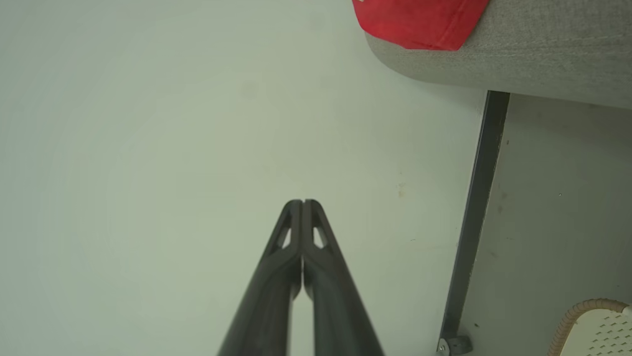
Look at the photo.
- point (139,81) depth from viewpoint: 0.50 metres
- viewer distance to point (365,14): 0.23 metres
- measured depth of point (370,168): 0.61 metres
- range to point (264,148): 0.57 metres
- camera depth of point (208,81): 0.52 metres
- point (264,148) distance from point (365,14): 0.37 metres
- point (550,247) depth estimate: 0.53 metres
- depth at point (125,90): 0.50 metres
